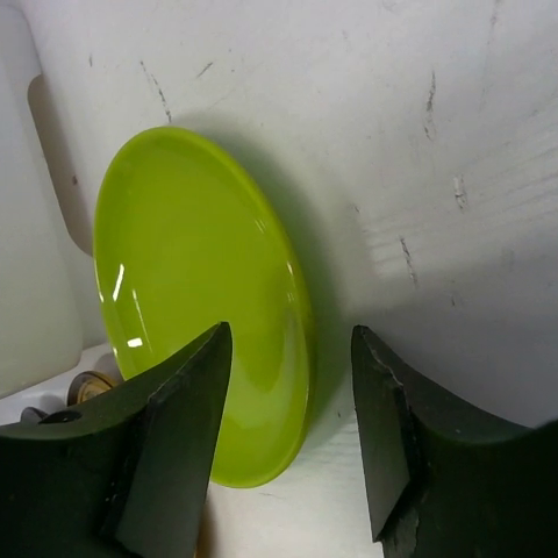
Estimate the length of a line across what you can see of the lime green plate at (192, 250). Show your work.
Physical size ≈ 14.5 cm
Edges: (147, 130), (263, 481)
Size in pixels = √((263 − 147)² + (481 − 130)²) = 370 px
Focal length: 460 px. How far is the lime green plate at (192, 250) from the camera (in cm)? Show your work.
Distance = focal length × physical size ÷ size in pixels = 460 × 14.5 ÷ 370 = 18.0 cm
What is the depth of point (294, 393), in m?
0.166
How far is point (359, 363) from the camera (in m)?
0.133
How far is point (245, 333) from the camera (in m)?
0.183
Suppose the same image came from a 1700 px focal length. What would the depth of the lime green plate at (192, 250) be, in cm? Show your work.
Distance = focal length × physical size ÷ size in pixels = 1700 × 14.5 ÷ 370 = 66.6 cm
